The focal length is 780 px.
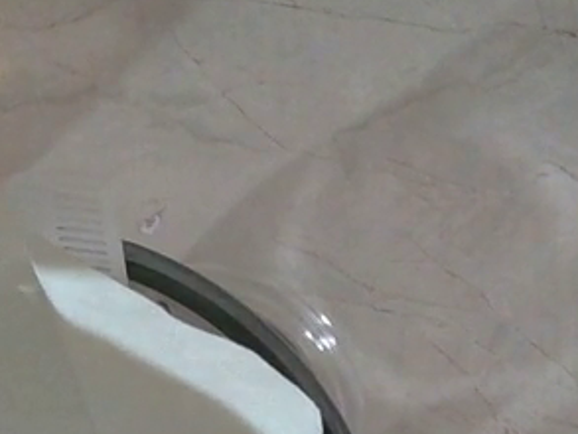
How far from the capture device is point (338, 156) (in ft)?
0.907

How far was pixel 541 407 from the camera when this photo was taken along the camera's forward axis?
10.36 inches

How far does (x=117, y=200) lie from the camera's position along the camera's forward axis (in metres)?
0.280

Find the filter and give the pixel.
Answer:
[178, 429]

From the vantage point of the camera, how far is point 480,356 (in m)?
0.266

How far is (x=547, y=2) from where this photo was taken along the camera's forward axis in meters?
0.277

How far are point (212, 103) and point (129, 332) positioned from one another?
0.187 m

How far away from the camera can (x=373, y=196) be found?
27.4cm

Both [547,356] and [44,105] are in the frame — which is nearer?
[547,356]

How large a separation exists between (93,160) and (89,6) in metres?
0.056

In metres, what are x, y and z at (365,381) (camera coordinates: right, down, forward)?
(0.027, 0.058, 0.268)

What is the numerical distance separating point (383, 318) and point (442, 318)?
0.020 m

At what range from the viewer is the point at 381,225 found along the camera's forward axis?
0.896 feet

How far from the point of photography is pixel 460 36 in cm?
27.8

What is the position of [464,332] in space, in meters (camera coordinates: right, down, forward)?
(0.061, 0.040, 0.267)

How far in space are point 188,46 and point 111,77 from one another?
0.099ft

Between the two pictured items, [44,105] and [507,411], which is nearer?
[507,411]
